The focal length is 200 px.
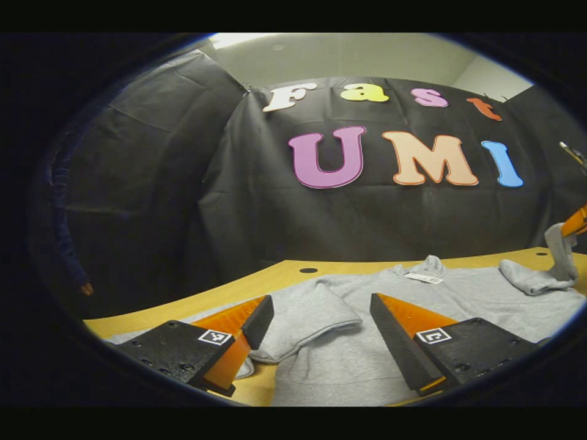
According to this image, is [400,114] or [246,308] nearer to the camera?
[246,308]

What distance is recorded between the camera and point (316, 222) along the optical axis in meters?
0.681

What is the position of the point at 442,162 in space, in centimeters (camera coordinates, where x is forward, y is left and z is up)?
(52.2, -52.1, 24.6)

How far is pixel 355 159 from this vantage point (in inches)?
24.91

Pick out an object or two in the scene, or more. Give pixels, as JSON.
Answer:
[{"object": "grey garment", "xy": [361, 305]}, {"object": "table", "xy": [225, 290]}]

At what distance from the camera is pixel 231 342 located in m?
0.074

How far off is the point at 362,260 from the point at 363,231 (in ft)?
0.376

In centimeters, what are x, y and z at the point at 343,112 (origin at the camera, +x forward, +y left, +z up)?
(65.6, -18.3, 49.2)

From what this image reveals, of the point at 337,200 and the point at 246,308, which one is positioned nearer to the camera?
the point at 246,308

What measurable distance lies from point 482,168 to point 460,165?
103mm

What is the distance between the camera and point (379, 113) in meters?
0.618

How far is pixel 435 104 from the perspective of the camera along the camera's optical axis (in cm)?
54.3

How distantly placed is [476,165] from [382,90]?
547 mm

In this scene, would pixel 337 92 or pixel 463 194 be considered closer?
pixel 463 194

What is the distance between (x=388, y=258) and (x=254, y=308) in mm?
604

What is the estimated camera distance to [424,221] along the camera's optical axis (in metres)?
0.553

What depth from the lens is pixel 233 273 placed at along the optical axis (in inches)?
30.31

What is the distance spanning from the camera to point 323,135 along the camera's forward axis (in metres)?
0.674
